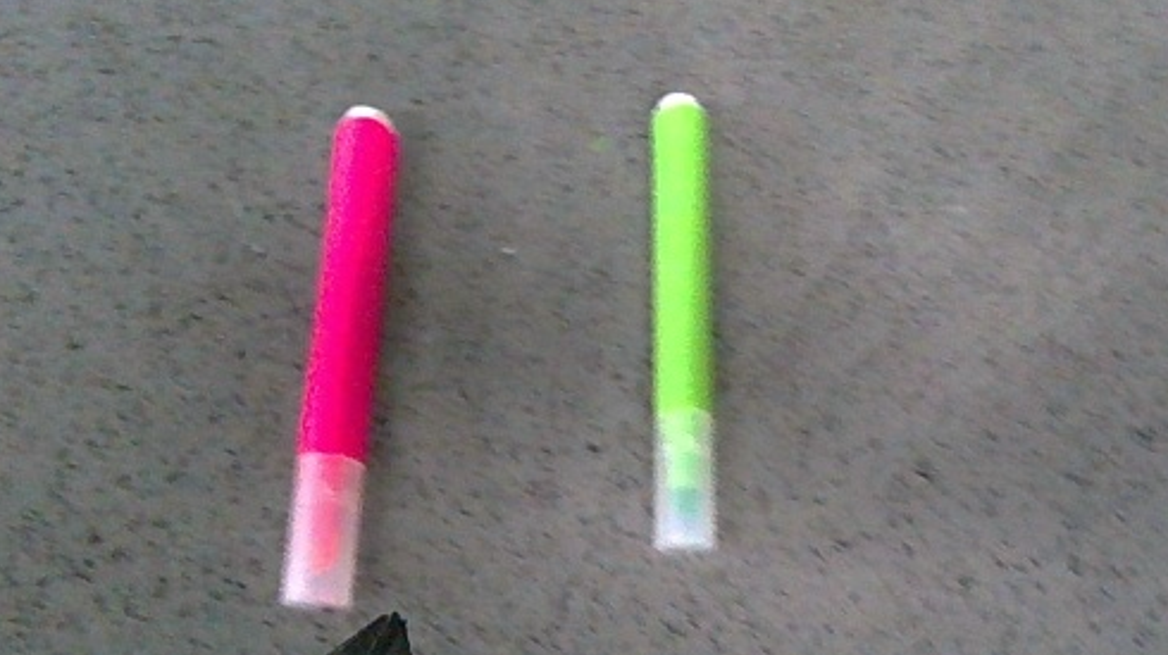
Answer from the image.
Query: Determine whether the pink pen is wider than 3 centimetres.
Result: no
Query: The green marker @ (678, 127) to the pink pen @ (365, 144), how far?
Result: 8.5 centimetres
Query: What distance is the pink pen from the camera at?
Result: 24.7 centimetres
